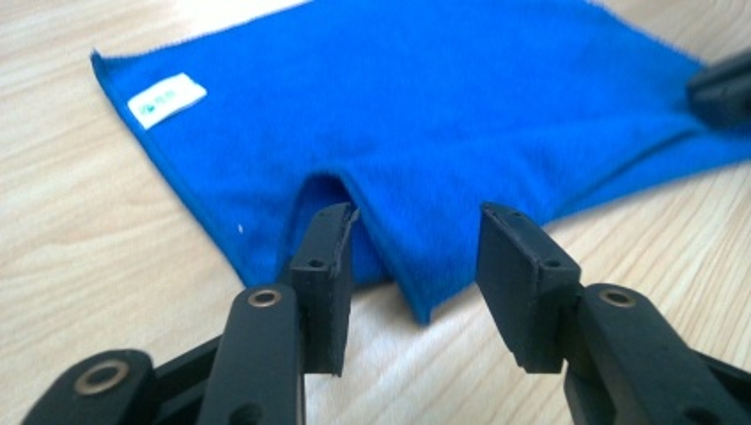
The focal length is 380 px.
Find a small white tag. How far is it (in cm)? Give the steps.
Pixel: (176, 92)
Edge pixels: (134, 115), (194, 83)
Size in pixels = sqrt((194 - 134)^2 + (115 - 83)^2) = 68 px
True size: about 3.4 cm
Depth = focal length * true size / size in pixels = 380 * 3.4 / 68 = 19.0 cm
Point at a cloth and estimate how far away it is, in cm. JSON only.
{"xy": [413, 108], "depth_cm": 20.4}
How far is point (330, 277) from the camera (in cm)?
7.0
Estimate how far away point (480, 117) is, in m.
0.203
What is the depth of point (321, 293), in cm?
7.1
